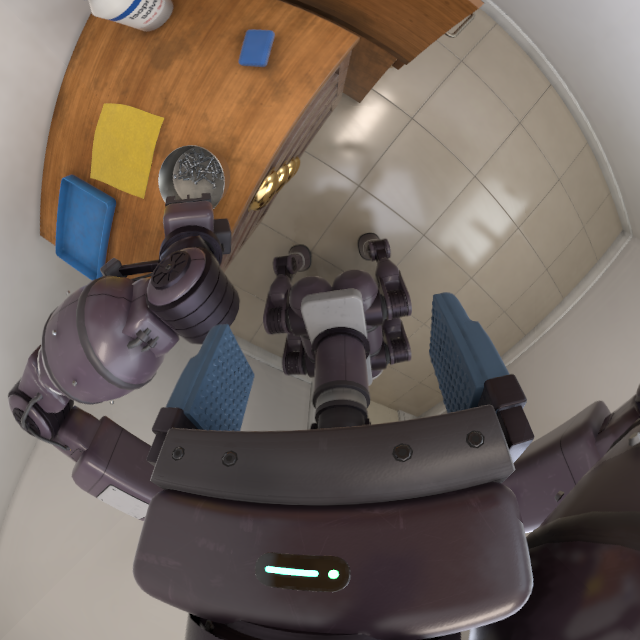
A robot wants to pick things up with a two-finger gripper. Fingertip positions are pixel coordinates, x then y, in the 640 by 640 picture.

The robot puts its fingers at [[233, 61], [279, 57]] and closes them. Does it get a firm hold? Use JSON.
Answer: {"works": true}

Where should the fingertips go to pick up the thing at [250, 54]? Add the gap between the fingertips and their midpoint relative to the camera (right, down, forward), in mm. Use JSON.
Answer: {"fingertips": [[237, 48], [279, 51]], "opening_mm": 62, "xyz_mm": [-85, -372, 239]}

